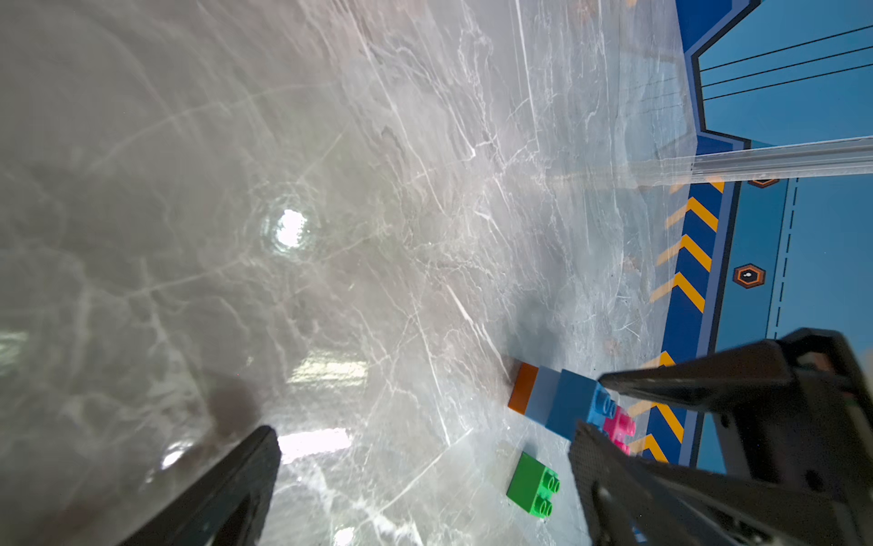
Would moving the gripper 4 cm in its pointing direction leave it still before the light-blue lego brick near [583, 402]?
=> yes
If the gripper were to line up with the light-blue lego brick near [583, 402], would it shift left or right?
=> The light-blue lego brick near [583, 402]? right.
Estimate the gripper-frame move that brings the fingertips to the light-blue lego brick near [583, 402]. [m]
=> It's 0.084 m right, 0.046 m down and 0.053 m forward.
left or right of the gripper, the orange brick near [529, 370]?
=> My answer: right.
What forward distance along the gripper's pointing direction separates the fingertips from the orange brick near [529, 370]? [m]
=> About 0.096 m.
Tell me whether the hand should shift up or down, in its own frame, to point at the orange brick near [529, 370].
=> In the gripper's frame, pointing straight at the orange brick near [529, 370] requires the gripper to move down.
